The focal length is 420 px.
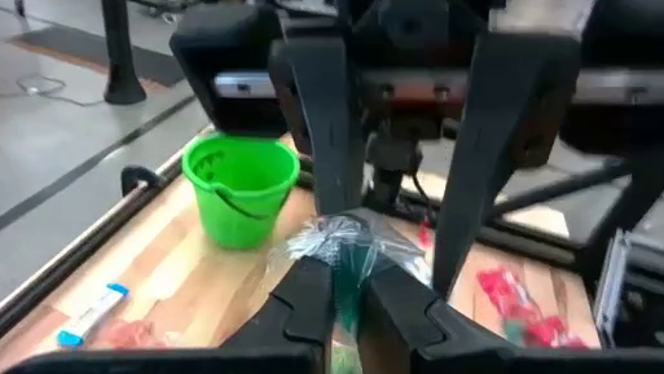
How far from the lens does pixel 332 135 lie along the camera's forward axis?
0.447 feet

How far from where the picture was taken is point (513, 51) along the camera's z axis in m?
0.126

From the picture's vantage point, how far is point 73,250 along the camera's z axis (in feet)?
1.836

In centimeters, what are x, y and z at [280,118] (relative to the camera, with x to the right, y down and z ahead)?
(-2.5, -3.2, 19.7)

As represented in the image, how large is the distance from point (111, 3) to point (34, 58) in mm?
1108

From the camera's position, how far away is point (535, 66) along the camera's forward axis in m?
0.124

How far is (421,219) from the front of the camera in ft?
2.495

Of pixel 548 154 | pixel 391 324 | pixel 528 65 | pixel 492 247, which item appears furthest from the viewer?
pixel 492 247

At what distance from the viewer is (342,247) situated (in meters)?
0.095

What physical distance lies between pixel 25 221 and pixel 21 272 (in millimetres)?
295

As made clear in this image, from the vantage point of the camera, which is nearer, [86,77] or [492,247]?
[492,247]

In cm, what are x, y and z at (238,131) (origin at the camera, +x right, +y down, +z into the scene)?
(-4.5, -2.6, 19.7)

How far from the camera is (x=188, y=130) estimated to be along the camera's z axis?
8.204 feet

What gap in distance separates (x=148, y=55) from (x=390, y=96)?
11.804 ft

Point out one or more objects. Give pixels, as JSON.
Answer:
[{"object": "crinkly clear wrapper", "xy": [342, 249]}]

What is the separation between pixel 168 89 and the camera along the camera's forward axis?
2870 mm

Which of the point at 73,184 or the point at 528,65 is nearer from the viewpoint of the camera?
the point at 528,65

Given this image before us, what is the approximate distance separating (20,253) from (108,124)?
1.039 meters
